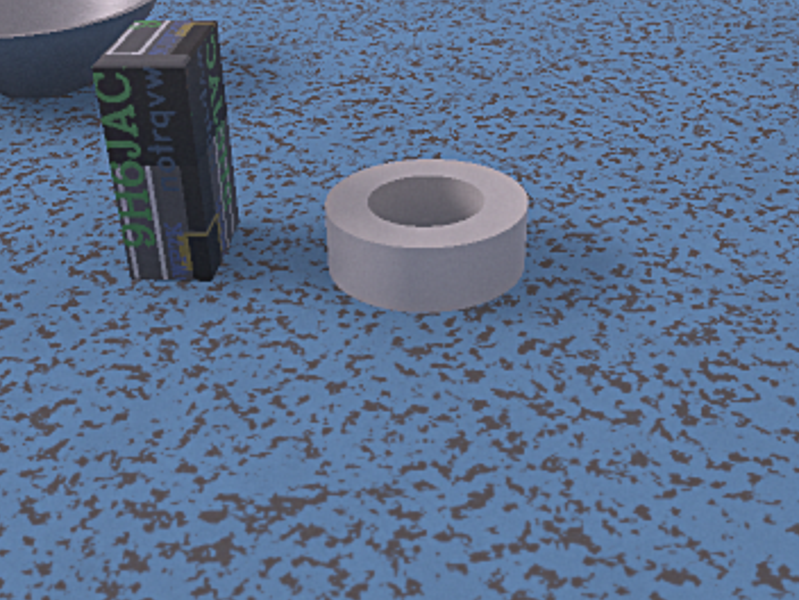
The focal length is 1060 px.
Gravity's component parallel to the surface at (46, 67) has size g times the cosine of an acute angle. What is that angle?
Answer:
45 degrees
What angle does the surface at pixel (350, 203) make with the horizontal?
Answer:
0 degrees
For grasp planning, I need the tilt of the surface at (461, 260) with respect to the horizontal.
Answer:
90 degrees
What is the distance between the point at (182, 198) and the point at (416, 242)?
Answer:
64 mm
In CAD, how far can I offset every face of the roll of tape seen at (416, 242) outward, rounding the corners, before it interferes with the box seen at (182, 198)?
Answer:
31 mm
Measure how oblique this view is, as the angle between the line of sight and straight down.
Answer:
59 degrees
